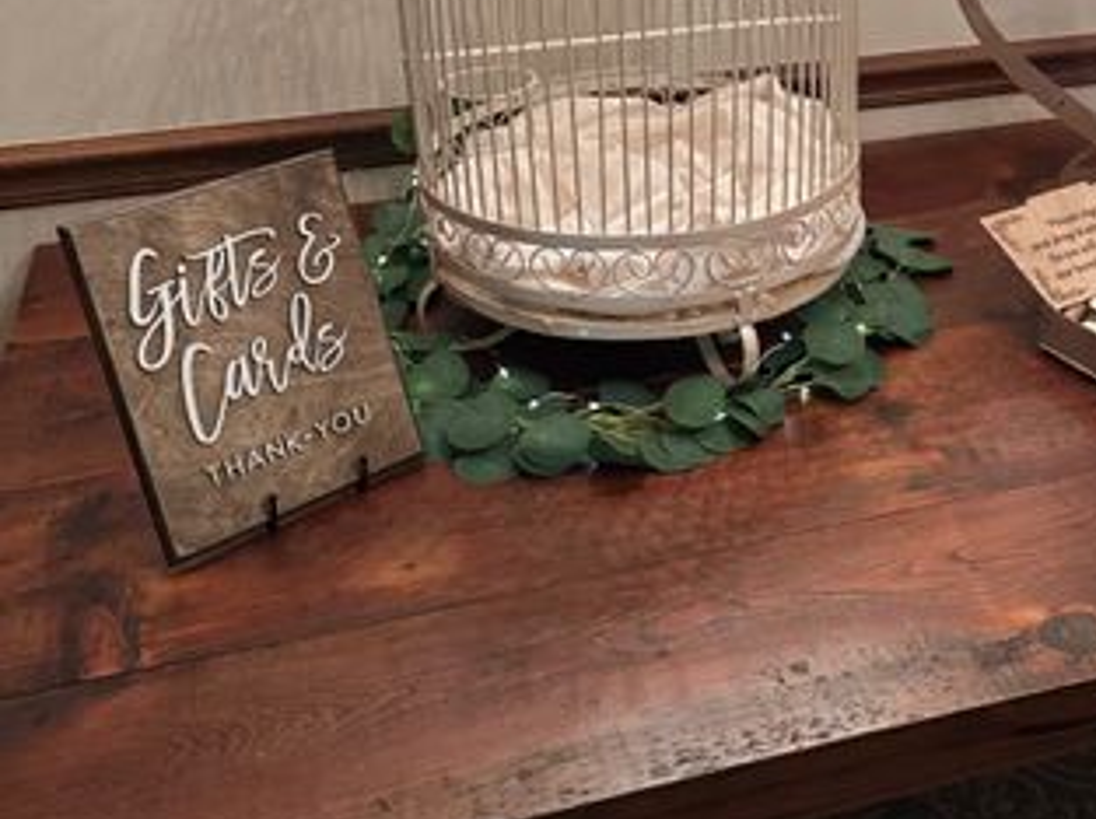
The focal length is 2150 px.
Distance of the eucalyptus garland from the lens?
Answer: 1.39 metres
